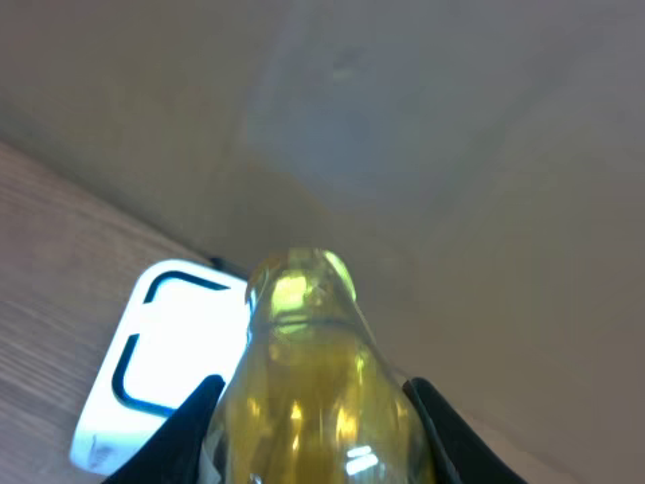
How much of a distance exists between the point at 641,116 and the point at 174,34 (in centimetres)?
28.2

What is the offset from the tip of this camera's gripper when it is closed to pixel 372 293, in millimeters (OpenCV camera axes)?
(42, 10, 277)

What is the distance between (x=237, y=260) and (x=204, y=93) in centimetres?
15.5

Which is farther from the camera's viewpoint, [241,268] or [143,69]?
[241,268]

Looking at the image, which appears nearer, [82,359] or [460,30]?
[460,30]

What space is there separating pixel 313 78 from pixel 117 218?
0.740 ft

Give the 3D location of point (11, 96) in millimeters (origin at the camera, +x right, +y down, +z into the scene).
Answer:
(-272, -127, 381)

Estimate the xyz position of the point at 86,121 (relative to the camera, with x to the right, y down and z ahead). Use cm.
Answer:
(-19.9, -10.1, 36.7)

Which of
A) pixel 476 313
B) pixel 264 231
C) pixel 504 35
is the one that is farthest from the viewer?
pixel 264 231

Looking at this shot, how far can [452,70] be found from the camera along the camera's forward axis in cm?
24.0

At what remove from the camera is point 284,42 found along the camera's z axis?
265 mm

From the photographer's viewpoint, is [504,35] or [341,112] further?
[341,112]

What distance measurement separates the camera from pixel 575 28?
20.8cm

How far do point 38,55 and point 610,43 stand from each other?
39.2 centimetres

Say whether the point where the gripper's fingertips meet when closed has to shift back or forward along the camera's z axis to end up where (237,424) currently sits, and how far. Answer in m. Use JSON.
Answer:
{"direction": "back", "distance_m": 0.020}

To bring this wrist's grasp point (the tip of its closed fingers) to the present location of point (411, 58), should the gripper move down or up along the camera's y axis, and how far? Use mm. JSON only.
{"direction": "up", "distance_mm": 138}

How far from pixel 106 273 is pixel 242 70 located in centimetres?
19.6

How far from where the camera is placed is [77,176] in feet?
1.300

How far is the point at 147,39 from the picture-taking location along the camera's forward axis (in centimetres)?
29.9

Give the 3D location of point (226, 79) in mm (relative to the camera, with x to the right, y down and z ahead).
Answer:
(-65, -110, 296)

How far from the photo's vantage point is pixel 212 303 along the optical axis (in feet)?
0.919

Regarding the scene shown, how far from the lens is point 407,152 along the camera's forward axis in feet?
0.919

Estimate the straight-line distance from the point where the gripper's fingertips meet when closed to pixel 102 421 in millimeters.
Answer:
205

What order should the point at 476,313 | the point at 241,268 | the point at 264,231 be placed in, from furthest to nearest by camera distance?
1. the point at 241,268
2. the point at 264,231
3. the point at 476,313

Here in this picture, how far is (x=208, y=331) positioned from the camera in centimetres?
27.4

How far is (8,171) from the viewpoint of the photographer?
0.373 m

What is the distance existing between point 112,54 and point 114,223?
0.461 feet
